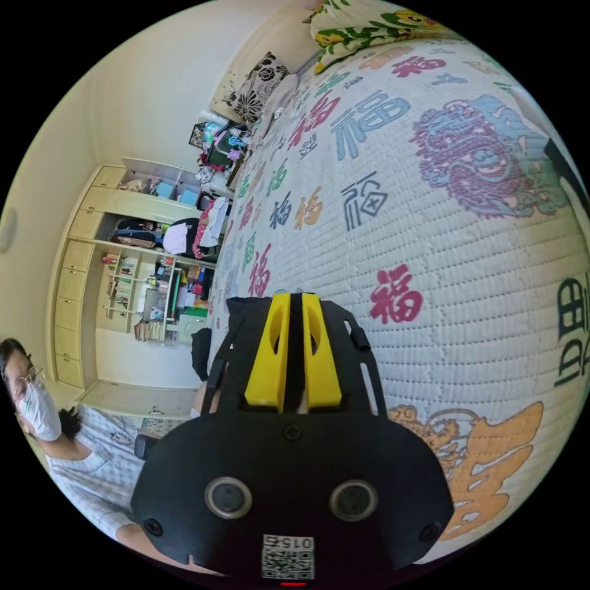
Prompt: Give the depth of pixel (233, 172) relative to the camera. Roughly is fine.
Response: The camera is 1.33 m from pixel (233, 172).

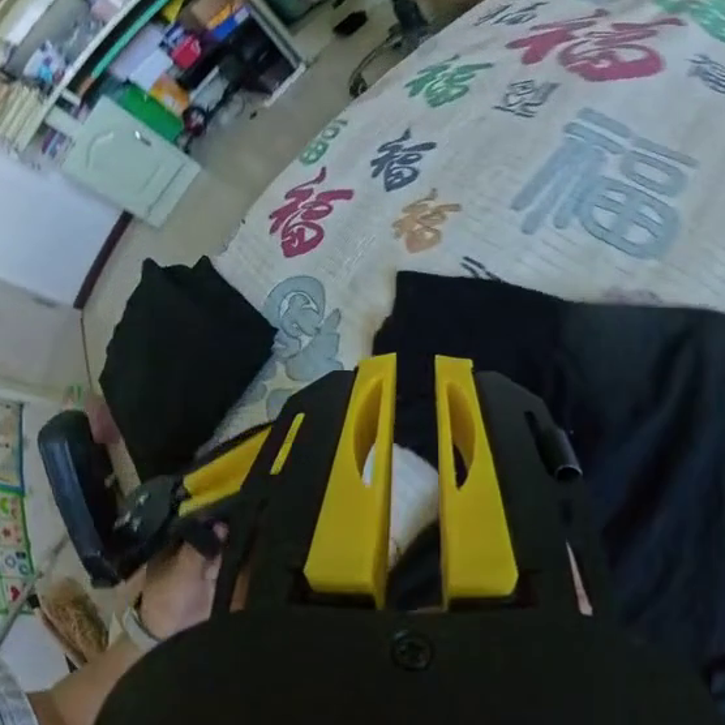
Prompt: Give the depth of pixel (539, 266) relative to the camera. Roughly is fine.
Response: The camera is 0.24 m from pixel (539, 266).

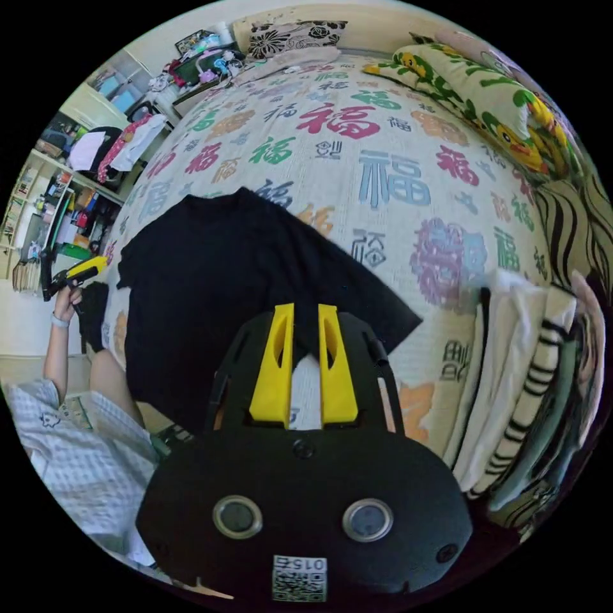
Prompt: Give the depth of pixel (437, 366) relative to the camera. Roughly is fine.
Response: The camera is 0.21 m from pixel (437, 366).

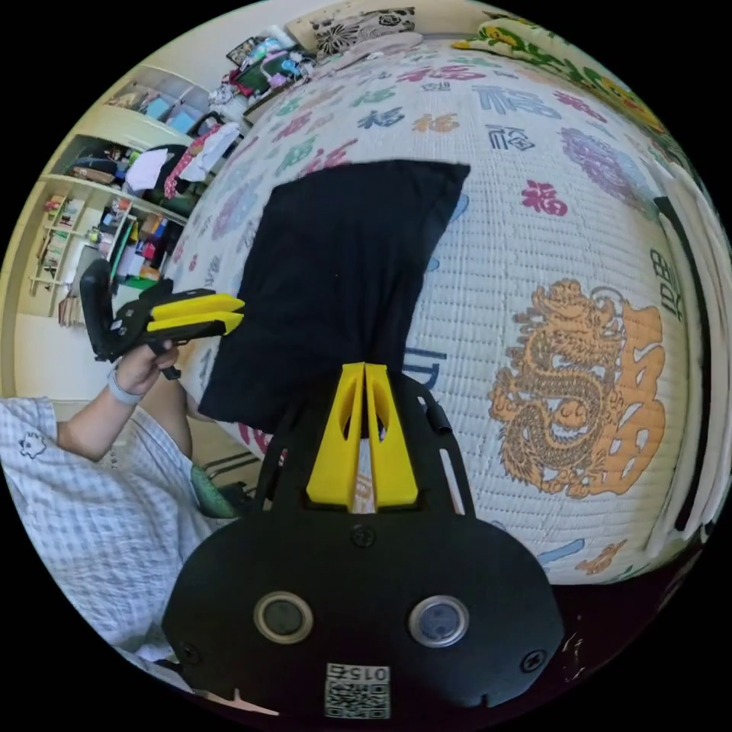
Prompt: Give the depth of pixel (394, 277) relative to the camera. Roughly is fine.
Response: The camera is 0.15 m from pixel (394, 277).

